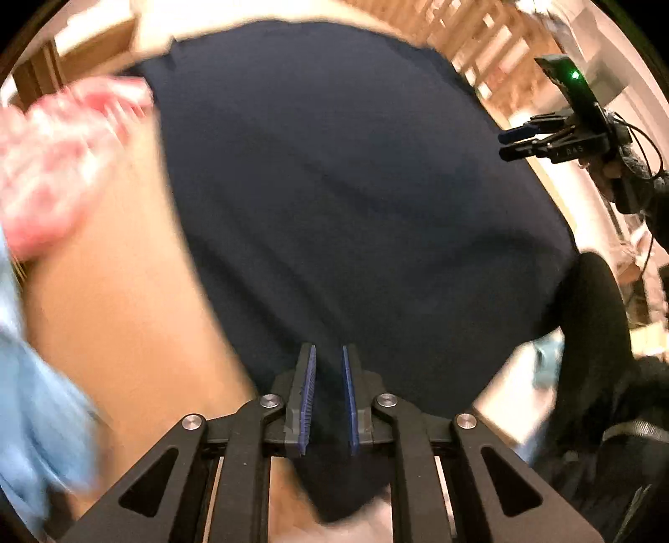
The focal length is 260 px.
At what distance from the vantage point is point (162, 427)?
0.596ft

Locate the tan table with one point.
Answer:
(125, 313)

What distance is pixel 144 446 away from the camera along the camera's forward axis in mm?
167

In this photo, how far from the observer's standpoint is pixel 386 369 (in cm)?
26.7

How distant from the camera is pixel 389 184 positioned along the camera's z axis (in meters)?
0.309

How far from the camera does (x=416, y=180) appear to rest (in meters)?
0.317

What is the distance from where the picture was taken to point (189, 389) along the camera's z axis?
20.5 centimetres

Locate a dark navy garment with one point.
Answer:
[334,188]

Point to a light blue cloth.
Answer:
(42, 396)
